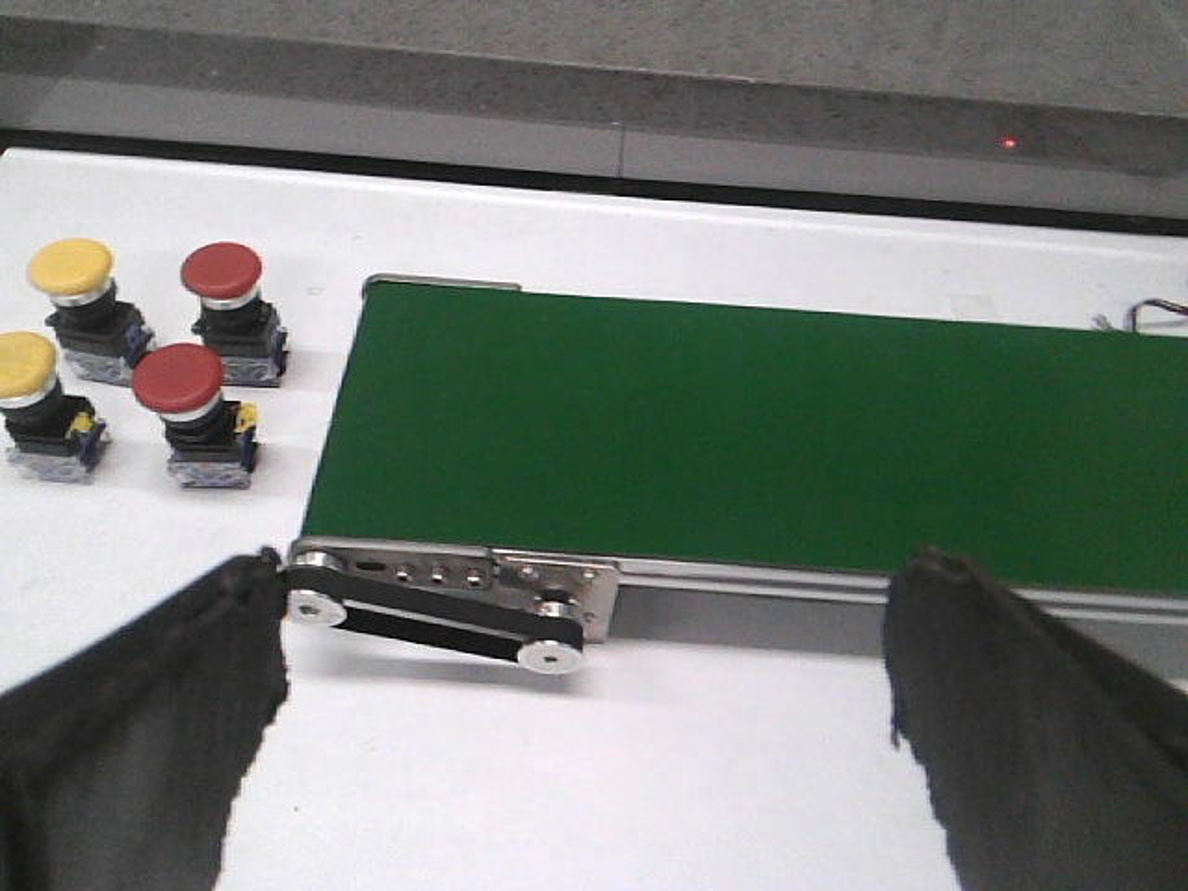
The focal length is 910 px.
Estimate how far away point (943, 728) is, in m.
0.099
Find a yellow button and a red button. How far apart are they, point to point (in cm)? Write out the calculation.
Yellow button: pixel (67, 268), depth ≈ 43.6 cm
Red button: pixel (219, 270), depth ≈ 44.1 cm
Difference across the image ≈ 6.9 cm
Depth difference = 44.1 − 43.6 = 0.5 cm
Straight-line distance = √(difference across the image² + depth difference²) = √(6.9² + 0.5²) = 6.9 cm
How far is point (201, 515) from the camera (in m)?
0.438
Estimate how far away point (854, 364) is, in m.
0.437
